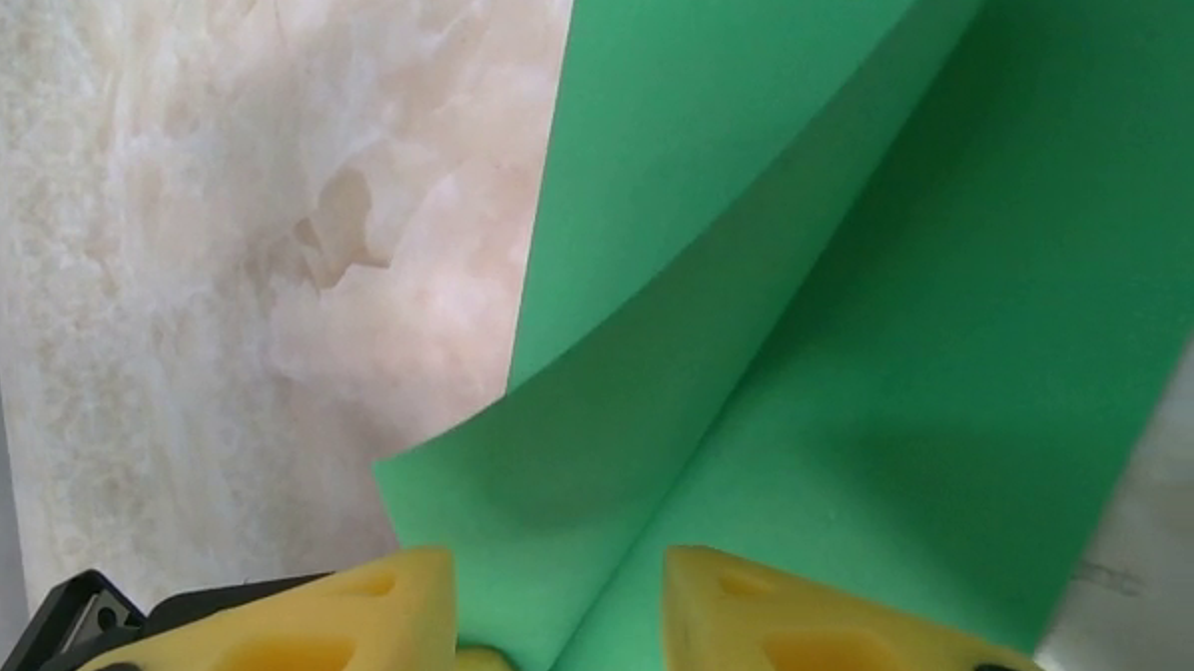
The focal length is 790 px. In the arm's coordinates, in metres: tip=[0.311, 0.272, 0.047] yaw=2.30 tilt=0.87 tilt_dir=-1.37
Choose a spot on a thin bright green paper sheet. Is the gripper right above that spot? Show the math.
Thin bright green paper sheet: at (965, 318)
Going straight down, the gripper lands at: (733, 509)
Gap right in the image ~ 0.033 m
Gap up in the image ~ 0.031 m
Image right, in the arm's axes = (cos(yaw), sin(yaw)) = (cos(2.30), sin(2.30)) = (-0.666, 0.746)
Image up, in the arm's axes = (-sin(yaw), cos(yaw)) = (-0.746, -0.666)
Move = gap right * image right + gap up * image up = 0.033 * (-0.666, 0.746) + 0.031 * (-0.746, -0.666) = (-0.045, 0.004) m
Goal = tip + move = (0.311, 0.272) + (-0.045, 0.004) = (0.266, 0.276) m
Distance to move = sqrt((-0.045)**2 + 0.004**2) = 0.045 m
Lined up (within 0.02 m)? 0.045 >= 0.02, so no
